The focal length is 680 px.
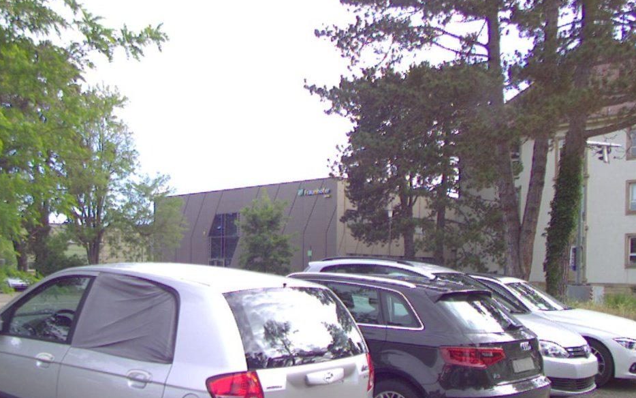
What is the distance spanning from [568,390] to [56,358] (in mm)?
5884

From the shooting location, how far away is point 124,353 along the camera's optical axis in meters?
3.76

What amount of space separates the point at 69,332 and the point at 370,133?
19612 mm

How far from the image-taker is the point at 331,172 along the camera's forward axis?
24.3 meters

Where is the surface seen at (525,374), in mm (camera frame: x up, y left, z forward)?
(-1428, -1706, 5949)

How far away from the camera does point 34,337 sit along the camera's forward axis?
15.5ft

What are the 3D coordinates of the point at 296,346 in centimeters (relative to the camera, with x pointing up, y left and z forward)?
(-88, 14, 419)

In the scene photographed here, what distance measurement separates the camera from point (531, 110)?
1939 centimetres

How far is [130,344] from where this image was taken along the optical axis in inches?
150

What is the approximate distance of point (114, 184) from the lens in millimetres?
44400

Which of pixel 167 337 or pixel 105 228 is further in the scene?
pixel 105 228

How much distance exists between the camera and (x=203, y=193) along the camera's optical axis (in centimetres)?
7534

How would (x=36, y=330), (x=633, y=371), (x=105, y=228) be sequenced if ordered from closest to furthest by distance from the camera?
(x=36, y=330) → (x=633, y=371) → (x=105, y=228)

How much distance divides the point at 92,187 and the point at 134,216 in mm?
3340

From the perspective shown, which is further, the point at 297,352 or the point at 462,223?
the point at 462,223

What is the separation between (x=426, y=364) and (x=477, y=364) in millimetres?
383

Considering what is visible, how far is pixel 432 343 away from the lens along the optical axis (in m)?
5.50

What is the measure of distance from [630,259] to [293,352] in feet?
162

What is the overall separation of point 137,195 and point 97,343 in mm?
44467

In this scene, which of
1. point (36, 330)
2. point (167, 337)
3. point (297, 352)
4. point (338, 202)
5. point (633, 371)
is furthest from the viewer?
point (338, 202)

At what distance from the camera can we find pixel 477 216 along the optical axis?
1919 inches

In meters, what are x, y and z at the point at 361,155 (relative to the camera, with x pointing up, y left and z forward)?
(1.39, -1.36, 23.93)

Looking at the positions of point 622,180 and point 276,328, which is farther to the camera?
point 622,180
